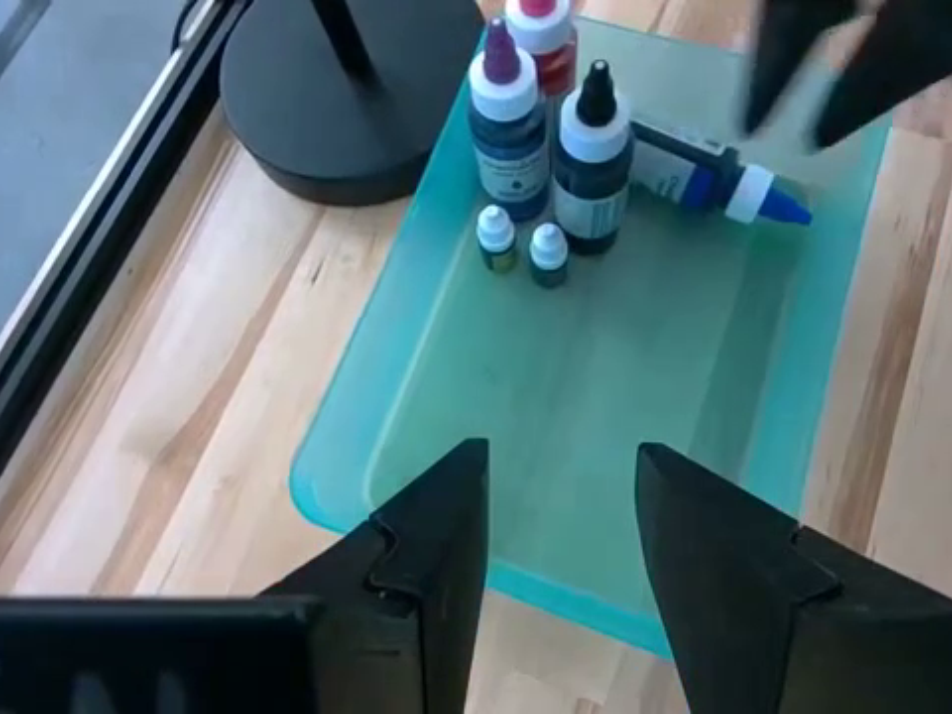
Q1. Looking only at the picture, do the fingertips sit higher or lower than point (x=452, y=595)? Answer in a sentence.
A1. In the picture, the fingertips appear higher than point (x=452, y=595).

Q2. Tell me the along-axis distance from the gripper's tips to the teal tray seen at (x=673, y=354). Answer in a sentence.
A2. The fingertips would draw level with the teal tray seen at (x=673, y=354) after a forward move of 20.6 centimeters.

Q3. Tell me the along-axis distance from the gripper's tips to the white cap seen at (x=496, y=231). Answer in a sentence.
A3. The fingertips would draw level with the white cap seen at (x=496, y=231) after a forward move of 20.9 centimeters.

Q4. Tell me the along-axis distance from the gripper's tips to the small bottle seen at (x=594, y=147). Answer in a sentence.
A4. The fingertips would draw level with the small bottle seen at (x=594, y=147) after a forward move of 18.1 centimeters.

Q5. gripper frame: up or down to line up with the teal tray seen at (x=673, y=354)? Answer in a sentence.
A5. To aim directly at the teal tray seen at (x=673, y=354), the end effector must shift, in its own frame, down.

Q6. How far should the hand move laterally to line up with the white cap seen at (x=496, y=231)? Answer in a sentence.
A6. Laterally, the white cap seen at (x=496, y=231) lies away from the gripper tips by 2.0 centimeters left.

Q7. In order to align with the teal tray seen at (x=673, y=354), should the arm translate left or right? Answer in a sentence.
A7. Aligning the TCP with the teal tray seen at (x=673, y=354) requires a shift to the right.

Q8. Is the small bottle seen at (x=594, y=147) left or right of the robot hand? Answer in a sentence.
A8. Aligning the TCP with the small bottle seen at (x=594, y=147) requires a shift to the right.

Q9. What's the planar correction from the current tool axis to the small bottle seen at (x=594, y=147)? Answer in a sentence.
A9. The sideways and vertical offset from the gripper's axis to the small bottle seen at (x=594, y=147) is 2.1 centimeters right and 4.9 centimeters up.

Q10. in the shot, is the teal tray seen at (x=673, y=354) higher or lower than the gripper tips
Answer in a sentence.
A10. The teal tray seen at (x=673, y=354) is higher in the shot.

